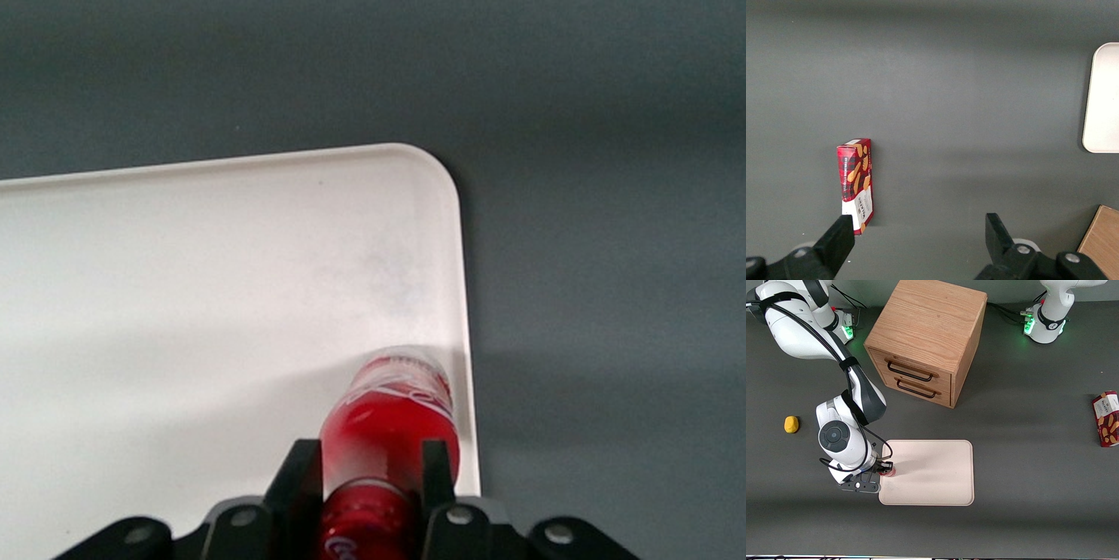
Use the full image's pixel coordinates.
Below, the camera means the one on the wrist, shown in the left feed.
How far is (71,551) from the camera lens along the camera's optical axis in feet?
0.335

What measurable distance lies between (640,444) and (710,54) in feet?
0.701

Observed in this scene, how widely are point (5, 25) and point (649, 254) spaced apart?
374mm

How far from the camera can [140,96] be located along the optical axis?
1.042ft

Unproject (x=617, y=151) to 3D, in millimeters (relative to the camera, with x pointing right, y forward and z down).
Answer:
(130, 299, -69)

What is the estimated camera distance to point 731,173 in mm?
295

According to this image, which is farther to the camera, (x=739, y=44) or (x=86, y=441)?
(x=86, y=441)

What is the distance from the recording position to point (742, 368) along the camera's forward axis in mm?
304

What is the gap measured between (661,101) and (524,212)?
0.303 feet

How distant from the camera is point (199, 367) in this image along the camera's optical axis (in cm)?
32.9

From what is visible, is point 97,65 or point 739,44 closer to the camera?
point 739,44

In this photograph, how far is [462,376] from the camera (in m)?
0.316

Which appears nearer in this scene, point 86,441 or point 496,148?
point 496,148

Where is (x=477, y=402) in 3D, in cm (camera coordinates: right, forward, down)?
(5.8, 31.8, 6.8)

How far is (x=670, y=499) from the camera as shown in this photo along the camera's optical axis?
31.4 centimetres

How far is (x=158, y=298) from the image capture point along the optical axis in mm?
327

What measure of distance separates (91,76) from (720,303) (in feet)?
1.198
